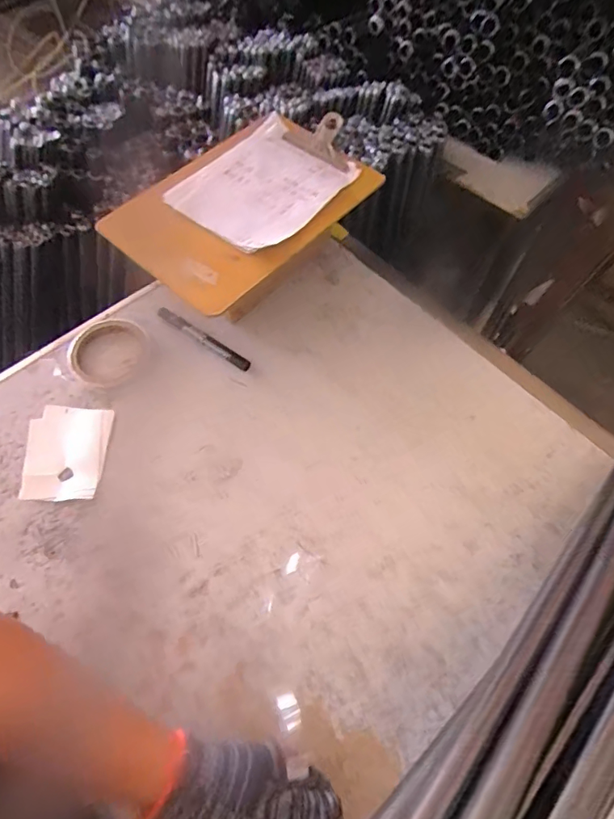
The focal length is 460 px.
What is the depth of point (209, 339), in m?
0.561
